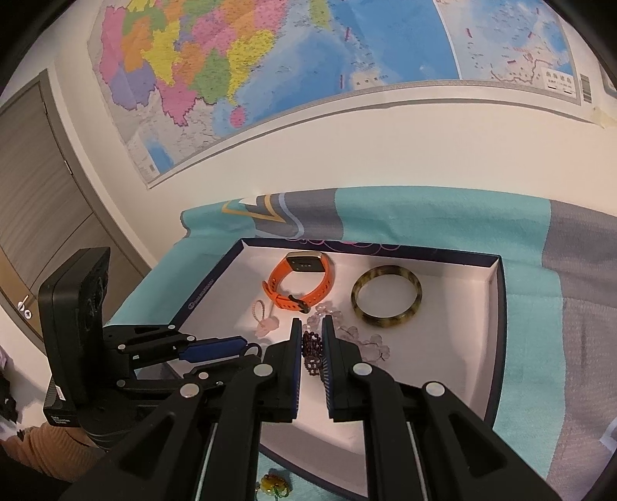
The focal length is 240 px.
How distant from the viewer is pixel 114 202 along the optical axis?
954 mm

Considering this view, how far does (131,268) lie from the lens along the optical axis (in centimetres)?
111.8

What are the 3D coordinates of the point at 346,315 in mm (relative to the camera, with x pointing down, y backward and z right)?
(41, -195, 31)

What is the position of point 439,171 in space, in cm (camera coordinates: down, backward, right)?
(-9.8, -20.4, 13.5)

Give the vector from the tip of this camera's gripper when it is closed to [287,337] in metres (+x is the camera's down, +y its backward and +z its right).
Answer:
(0.026, -0.074, -0.021)

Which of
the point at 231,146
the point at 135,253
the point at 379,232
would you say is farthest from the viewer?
the point at 135,253

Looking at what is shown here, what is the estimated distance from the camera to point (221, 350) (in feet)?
0.596

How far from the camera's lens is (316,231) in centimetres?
33.0

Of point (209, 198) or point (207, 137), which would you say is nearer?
point (207, 137)

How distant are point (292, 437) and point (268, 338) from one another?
0.095 metres

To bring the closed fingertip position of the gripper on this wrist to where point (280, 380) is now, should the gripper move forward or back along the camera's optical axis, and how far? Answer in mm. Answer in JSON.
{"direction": "back", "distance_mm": 55}

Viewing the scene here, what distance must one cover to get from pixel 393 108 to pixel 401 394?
0.234 meters

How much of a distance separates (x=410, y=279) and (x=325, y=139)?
18.2 centimetres

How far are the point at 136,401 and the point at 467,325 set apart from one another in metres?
0.231

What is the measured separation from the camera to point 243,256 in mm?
305

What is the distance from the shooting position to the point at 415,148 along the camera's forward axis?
202 mm

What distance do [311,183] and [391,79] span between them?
174mm

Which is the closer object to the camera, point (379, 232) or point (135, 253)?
point (379, 232)

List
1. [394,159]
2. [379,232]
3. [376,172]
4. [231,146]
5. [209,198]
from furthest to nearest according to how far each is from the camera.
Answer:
[209,198], [231,146], [379,232], [376,172], [394,159]

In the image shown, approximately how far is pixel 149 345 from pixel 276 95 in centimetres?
29.0

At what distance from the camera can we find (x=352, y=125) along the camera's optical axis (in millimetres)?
217

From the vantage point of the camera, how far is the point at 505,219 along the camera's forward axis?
172 mm

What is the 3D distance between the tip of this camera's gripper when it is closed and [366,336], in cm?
6.5

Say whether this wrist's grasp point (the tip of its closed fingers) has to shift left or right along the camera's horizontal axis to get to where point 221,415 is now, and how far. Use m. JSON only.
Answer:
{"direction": "left", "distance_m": 0.025}

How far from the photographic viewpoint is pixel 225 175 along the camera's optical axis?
37.6 cm

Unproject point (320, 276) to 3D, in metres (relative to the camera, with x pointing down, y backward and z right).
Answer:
(0.010, -0.242, 0.011)

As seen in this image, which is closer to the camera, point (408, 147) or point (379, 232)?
point (408, 147)
